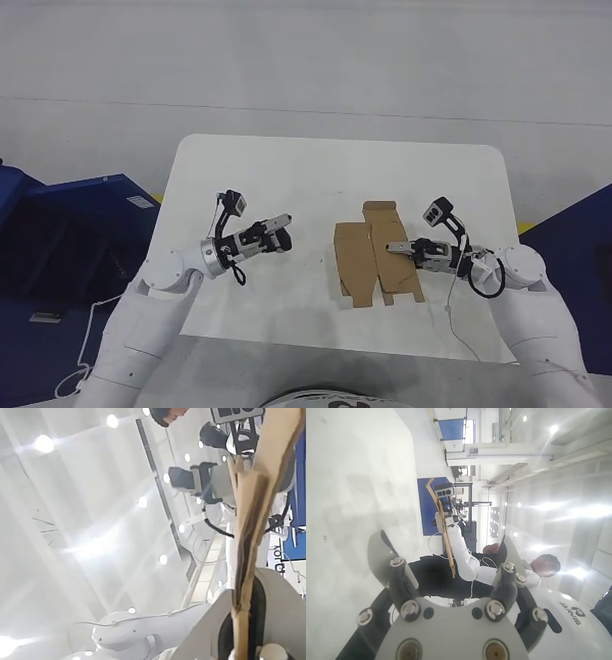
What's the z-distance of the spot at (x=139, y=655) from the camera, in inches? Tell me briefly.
25.2 inches.
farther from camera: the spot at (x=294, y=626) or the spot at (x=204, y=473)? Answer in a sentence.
The spot at (x=204, y=473) is more distant.
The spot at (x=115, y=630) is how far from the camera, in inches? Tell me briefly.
25.4 inches from the camera.
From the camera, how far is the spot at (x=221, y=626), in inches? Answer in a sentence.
The depth is 3.8 inches.
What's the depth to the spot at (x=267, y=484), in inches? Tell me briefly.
About 3.4 inches from the camera.
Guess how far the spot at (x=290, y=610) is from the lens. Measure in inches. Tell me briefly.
Approximately 3.7 inches.
